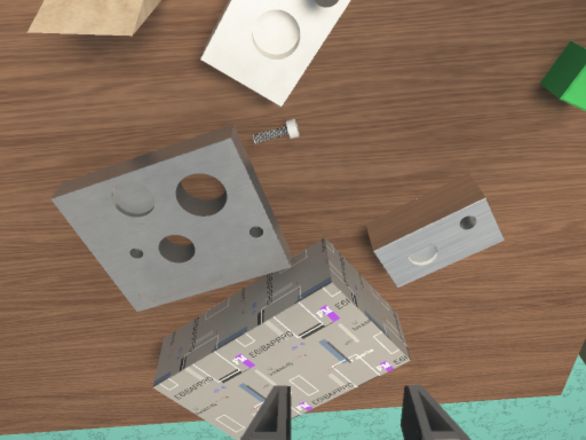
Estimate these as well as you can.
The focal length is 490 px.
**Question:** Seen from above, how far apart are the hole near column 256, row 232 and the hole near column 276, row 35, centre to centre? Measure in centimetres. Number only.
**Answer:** 18

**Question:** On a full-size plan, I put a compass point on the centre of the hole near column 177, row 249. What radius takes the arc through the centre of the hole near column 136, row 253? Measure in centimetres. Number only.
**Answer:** 4

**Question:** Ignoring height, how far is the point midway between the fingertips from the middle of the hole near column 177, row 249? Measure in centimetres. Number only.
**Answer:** 21

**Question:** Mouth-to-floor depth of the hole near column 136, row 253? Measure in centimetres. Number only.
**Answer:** 1

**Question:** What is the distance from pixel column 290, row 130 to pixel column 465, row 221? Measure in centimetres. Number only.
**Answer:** 18

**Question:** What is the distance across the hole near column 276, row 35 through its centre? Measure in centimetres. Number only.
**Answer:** 3

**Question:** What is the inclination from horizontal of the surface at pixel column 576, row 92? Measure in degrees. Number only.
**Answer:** 1

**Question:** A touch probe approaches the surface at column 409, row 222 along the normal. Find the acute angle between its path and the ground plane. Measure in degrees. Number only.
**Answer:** 0

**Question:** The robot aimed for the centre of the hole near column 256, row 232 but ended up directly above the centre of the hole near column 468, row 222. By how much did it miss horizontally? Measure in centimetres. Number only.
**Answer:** 19

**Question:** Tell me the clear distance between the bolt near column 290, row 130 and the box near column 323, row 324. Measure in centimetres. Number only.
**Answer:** 12

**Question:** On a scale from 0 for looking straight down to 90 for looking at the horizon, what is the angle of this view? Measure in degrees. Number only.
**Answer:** 35

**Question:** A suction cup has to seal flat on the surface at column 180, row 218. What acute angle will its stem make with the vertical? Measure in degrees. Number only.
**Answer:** 0

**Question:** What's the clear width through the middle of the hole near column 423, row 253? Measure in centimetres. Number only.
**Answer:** 3

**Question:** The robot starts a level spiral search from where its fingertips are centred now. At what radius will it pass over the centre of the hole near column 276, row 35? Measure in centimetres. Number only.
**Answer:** 2

